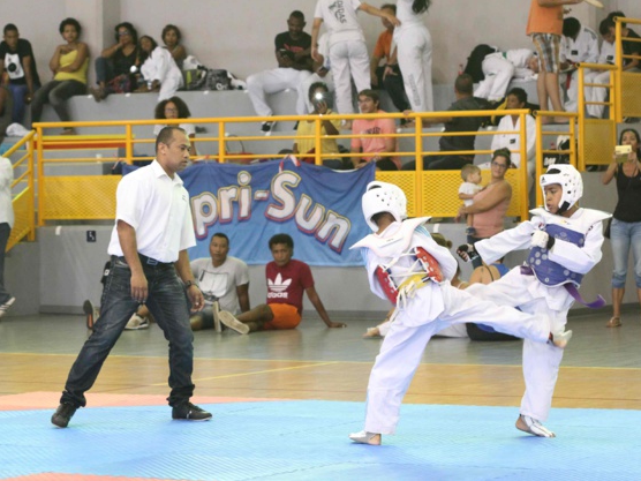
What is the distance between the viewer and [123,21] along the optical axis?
26.3m

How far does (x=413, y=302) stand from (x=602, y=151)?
11192 mm

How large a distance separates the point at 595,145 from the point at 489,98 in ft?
7.87

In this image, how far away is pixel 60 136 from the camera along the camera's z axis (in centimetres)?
2165

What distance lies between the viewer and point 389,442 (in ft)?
28.3

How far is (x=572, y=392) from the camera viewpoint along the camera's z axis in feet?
36.3

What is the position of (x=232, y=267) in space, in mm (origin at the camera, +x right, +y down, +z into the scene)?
(-1193, 359, 17741)

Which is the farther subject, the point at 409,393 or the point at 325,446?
the point at 409,393

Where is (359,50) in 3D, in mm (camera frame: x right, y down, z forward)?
(630, -3104, 21411)

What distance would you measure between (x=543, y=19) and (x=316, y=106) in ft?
13.0

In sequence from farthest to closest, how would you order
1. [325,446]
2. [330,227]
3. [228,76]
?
[228,76] → [330,227] → [325,446]

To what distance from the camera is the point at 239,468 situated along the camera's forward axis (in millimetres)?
7727

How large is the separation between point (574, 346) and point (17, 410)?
6.78 metres

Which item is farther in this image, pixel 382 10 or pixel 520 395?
pixel 382 10

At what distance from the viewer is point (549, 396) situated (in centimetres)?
875

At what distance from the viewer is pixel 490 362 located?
43.7 feet

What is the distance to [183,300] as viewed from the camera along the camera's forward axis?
31.5 feet

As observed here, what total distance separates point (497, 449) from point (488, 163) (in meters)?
11.0

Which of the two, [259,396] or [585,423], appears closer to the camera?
[585,423]

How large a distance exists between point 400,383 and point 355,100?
46.1 ft

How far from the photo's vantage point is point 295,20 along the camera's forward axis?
74.4ft

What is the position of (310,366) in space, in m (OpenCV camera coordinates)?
(-0.10, 1.27, 13.24)

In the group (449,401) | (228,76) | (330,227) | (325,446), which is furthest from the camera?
(228,76)
